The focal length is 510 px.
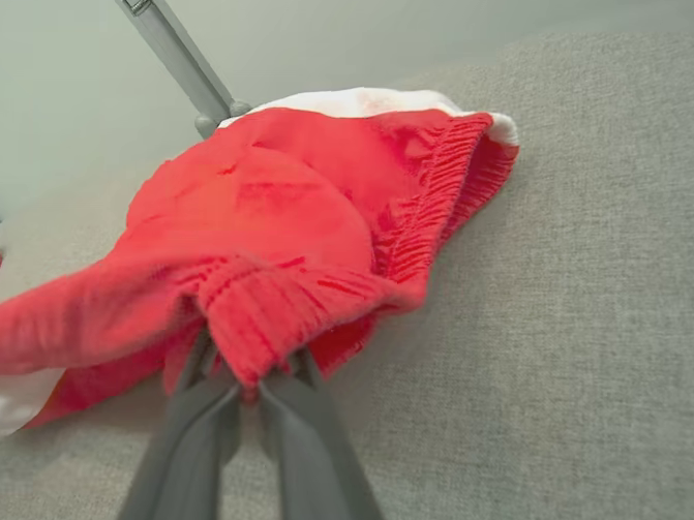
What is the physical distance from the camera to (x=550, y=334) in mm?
173

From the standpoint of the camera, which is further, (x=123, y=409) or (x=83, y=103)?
(x=83, y=103)

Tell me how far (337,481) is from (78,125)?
93.7cm

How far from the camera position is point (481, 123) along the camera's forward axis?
20.0cm

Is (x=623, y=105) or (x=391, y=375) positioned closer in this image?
(x=391, y=375)

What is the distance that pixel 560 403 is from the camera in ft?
0.52

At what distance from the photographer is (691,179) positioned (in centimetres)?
19.3

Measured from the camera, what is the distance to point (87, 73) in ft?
2.42

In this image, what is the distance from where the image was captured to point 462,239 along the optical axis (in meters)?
0.21

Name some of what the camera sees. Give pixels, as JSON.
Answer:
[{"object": "garment", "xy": [283, 241]}]

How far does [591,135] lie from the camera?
0.739ft

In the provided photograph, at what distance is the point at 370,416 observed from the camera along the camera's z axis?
7.03 inches

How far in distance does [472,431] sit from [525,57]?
8.01 inches

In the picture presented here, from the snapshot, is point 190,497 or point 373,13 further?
point 373,13

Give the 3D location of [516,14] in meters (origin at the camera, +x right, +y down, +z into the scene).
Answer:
(0.164, -0.242, 0.551)

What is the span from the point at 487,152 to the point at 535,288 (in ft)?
0.20

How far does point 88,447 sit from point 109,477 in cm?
2.6

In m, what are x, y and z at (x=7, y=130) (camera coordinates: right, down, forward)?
(-0.650, -0.255, 0.880)
